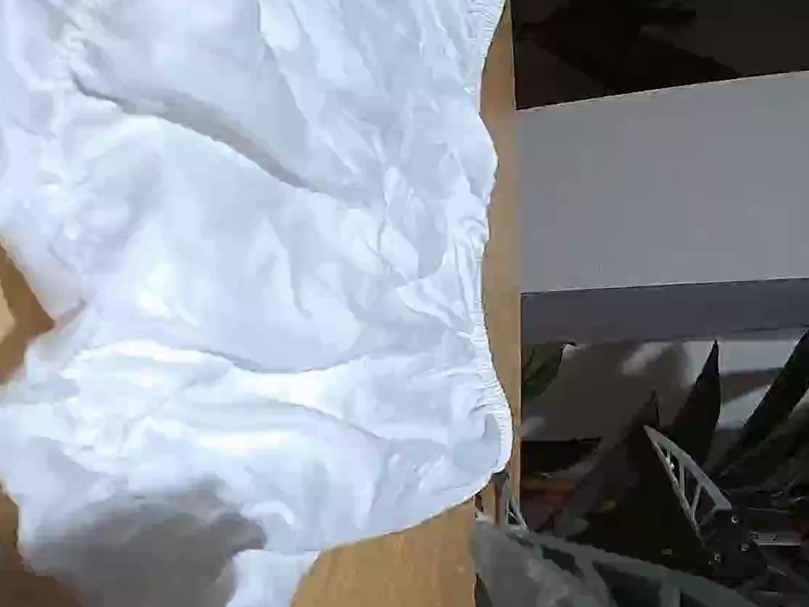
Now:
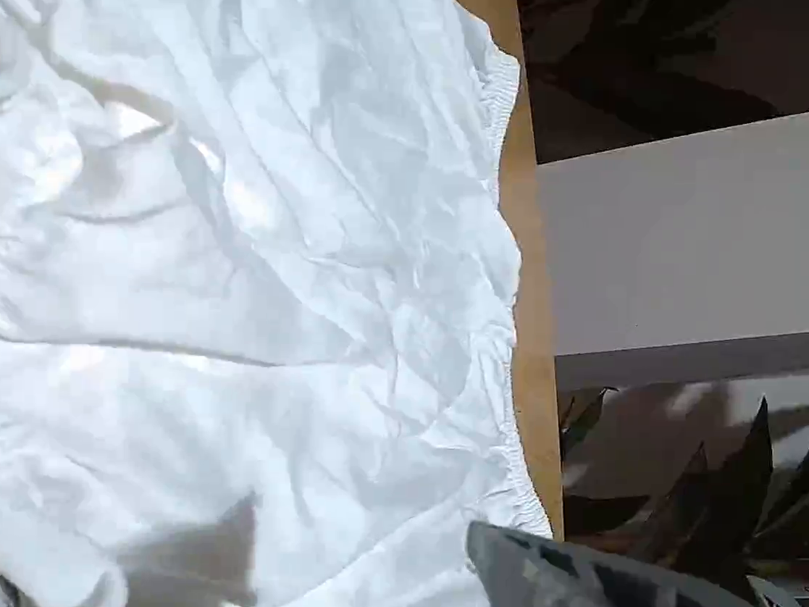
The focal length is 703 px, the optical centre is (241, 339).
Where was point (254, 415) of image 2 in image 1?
[265, 212]
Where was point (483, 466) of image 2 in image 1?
[454, 340]
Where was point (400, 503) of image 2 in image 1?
[384, 329]
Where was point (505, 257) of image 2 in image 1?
[482, 160]
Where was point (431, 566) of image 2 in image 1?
[404, 410]
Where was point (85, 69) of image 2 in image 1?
out of view
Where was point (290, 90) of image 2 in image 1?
out of view
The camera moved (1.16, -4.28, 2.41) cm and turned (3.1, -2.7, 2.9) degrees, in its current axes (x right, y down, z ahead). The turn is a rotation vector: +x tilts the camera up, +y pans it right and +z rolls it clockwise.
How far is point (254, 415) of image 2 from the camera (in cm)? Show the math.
In image 1: (265, 212)
Lens distortion: small
Without the rotation = (265, 212) rotated by (-3.1, 2.7, -2.9) degrees = (292, 249)
Parallax in y = 249 - 415 = -166 px
Pixels from centre = 249 - 339 = -90 px
Depth = (focal length * move down - pixels from centre * move ahead) / parallax = (703 * (-4.28) - (-90) * 2.41) / (-166) = (-3008.84 - (-216.9)) / (-166) = -2791.94 / (-166) = 16.8 cm
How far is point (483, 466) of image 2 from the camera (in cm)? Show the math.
In image 1: (454, 340)
Lens distortion: small
Without the rotation = (454, 340) rotated by (-3.1, 2.7, -2.9) degrees = (492, 367)
Parallax in y = 367 - 466 = -99 px
Pixels from centre = 367 - 339 = 28 px
Depth = (focal length * move down - pixels from centre * move ahead) / parallax = (703 * (-4.28) - 28 * 2.41) / (-99) = (-3008.84 - 67.48) / (-99) = -3076.32 / (-99) = 31.1 cm
